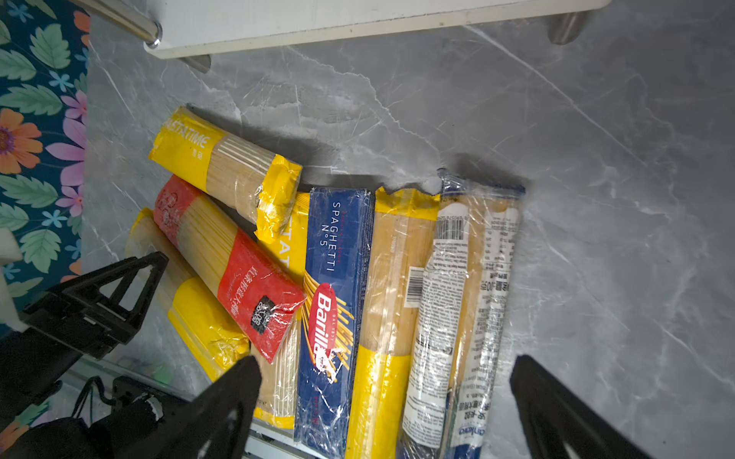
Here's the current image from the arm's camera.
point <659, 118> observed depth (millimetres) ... 215
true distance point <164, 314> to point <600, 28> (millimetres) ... 649
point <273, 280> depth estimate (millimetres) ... 286
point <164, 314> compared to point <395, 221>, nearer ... point <395, 221>
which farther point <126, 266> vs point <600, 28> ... point <126, 266>
